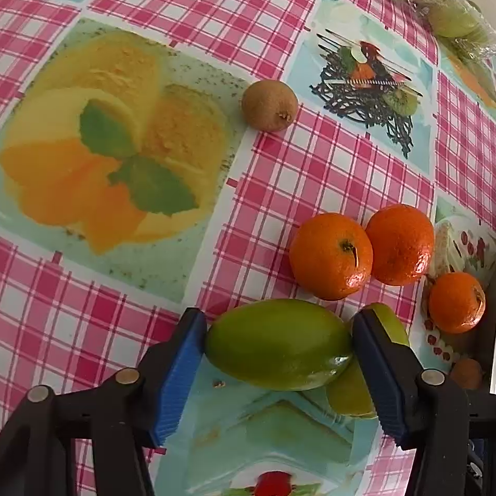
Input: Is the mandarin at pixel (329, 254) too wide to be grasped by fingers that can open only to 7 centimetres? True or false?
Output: False
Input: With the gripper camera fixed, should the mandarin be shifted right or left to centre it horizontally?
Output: Left
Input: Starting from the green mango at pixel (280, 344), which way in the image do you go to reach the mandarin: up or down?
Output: Up
